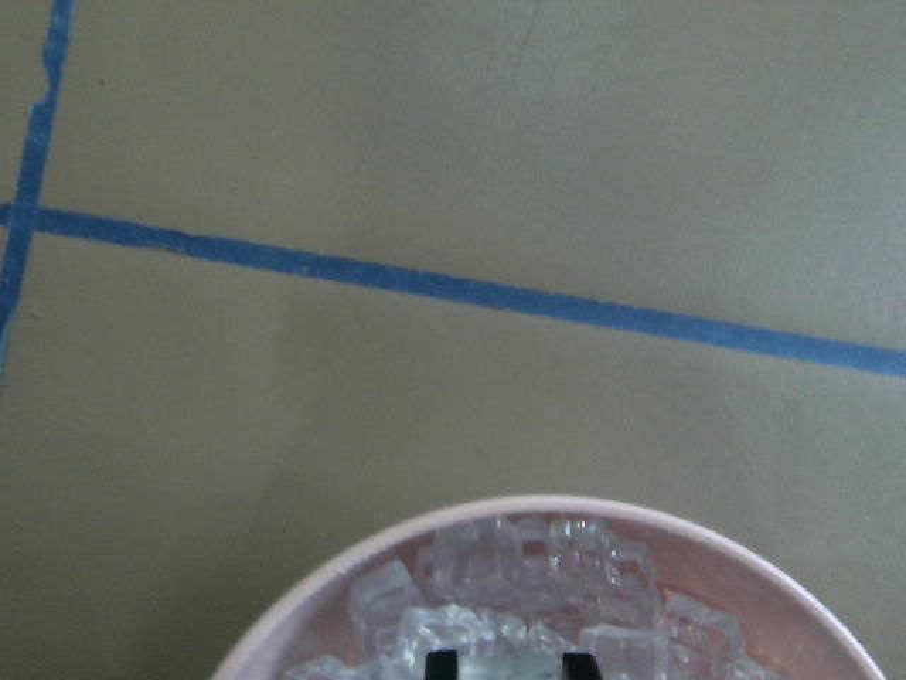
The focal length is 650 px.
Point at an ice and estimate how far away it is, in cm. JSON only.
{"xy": [627, 652], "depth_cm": 20.8}
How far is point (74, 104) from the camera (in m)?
0.263
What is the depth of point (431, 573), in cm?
21.5
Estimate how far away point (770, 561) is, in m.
0.260
